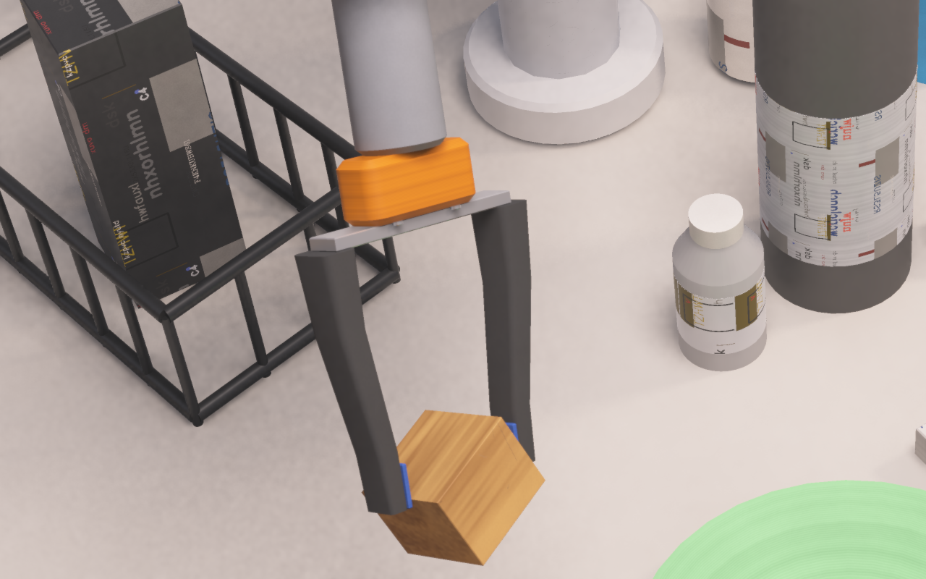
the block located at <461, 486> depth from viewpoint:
3.4 ft
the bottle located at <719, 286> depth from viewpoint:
4.3 ft
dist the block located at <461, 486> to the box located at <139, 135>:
1.4 ft
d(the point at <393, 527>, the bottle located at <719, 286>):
1.1 ft
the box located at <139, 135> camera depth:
4.5 ft
